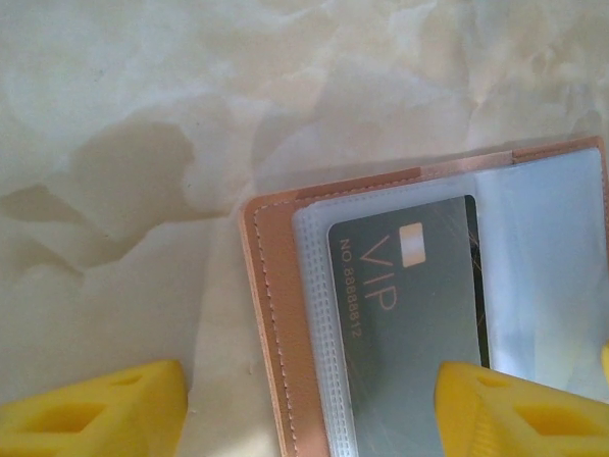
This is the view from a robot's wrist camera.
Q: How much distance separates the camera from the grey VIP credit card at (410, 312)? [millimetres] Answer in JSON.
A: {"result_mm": 115}
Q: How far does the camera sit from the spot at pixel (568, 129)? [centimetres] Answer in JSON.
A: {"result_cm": 16.0}
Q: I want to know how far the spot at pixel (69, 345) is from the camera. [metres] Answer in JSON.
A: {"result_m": 0.084}
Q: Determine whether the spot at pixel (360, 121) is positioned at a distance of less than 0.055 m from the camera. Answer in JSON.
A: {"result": false}
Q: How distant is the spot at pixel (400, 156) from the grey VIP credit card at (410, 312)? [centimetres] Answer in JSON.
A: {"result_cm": 4.7}
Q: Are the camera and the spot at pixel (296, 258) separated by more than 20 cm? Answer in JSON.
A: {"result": false}
